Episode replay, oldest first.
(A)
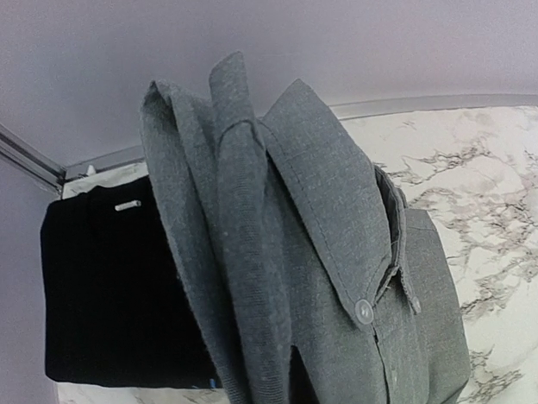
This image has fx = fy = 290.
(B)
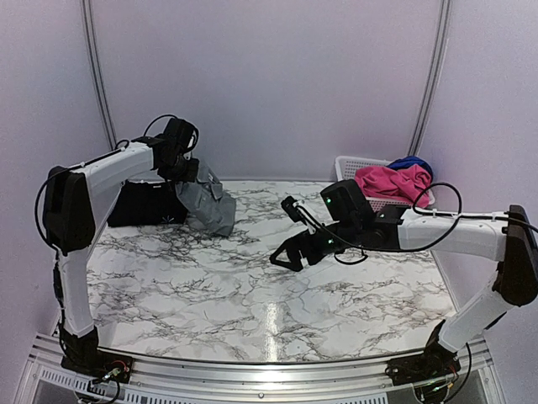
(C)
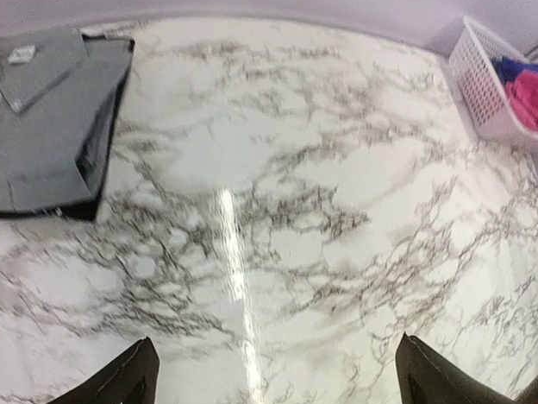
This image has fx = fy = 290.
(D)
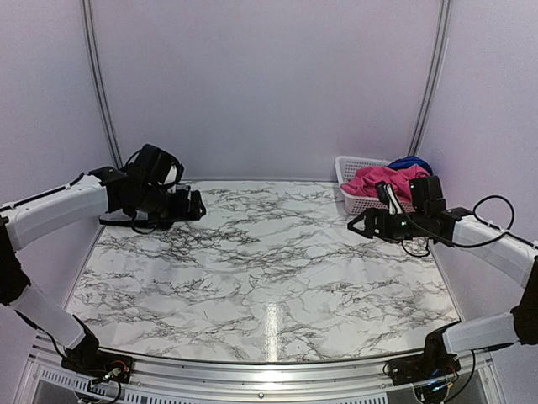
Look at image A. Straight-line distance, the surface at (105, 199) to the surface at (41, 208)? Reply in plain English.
The vector from the surface at (105, 199) to the surface at (41, 208) has a length of 17.1 cm.
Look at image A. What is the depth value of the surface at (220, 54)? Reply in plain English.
The image puts the surface at (220, 54) at a depth of 24.6 cm.
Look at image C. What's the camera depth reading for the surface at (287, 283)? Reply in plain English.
From where the picture was taken, the surface at (287, 283) is about 28.7 cm away.
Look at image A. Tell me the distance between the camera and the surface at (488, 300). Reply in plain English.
Along the camera's viewing axis, the surface at (488, 300) is 22.1 cm out.
